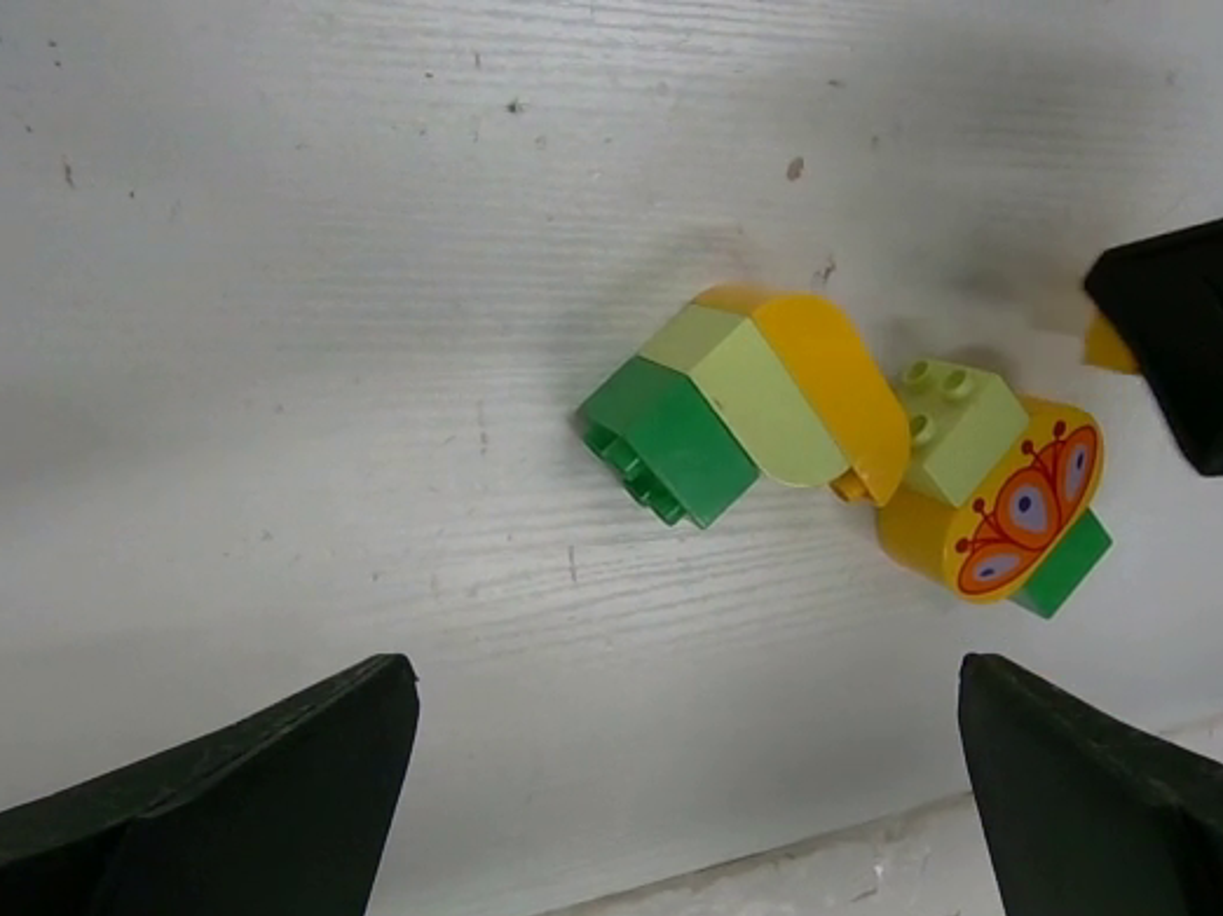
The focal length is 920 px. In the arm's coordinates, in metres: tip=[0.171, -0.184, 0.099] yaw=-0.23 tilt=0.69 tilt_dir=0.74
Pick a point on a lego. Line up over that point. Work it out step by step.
Lego: at (650, 422)
Spot straight below the gripper: (534, 530)
Offset right in the image ≈ 0.020 m
Offset up in the image ≈ 0.030 m
Image right, in the arm's axes = (cos(yaw), sin(yaw)) = (cos(-0.23), sin(-0.23)) = (0.974, -0.228)
Image up, in the arm's axes = (-sin(yaw), cos(yaw)) = (0.228, 0.974)
Move = offset right × image right + offset up × image up = 0.020 × (0.974, -0.228) + 0.030 × (0.228, 0.974) = (0.026, 0.025) m
Target = tip + move = (0.171, -0.184) + (0.026, 0.025) = (0.197, -0.159) m
Distance to move = √(0.026² + 0.025²) = 0.036 m
Lined up already (within 0.02 m)? 0.036 ≥ 0.02, so no
